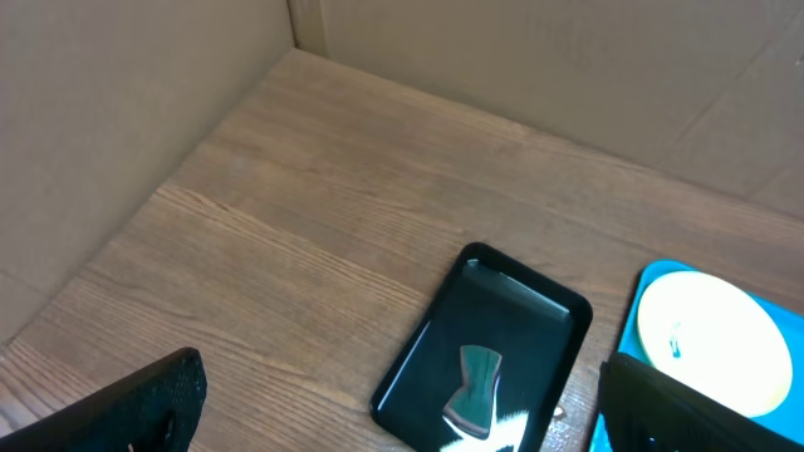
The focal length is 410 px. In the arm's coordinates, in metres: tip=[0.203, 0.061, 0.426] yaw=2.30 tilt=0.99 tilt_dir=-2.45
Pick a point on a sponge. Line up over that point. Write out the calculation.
Sponge: pixel (475, 389)
Where the gripper would land: (380, 446)
Error right in the image: about 0.113 m
Error up in the image: about 0.062 m
Image right, in the arm's axes = (cos(yaw), sin(yaw)) = (cos(2.30), sin(2.30)) = (-0.666, 0.746)
Image up, in the arm's axes = (-sin(yaw), cos(yaw)) = (-0.746, -0.666)
Move = error right * image right + error up * image up = 0.113 * (-0.666, 0.746) + 0.062 * (-0.746, -0.666) = (-0.122, 0.043) m
Target = tip + move = (0.203, 0.061) + (-0.122, 0.043) = (0.081, 0.104) m
Length of the move = sqrt((-0.122)^2 + 0.043^2) = 0.129 m
Lined up before the move (within 0.02 m)? 0.129 >= 0.02, so no
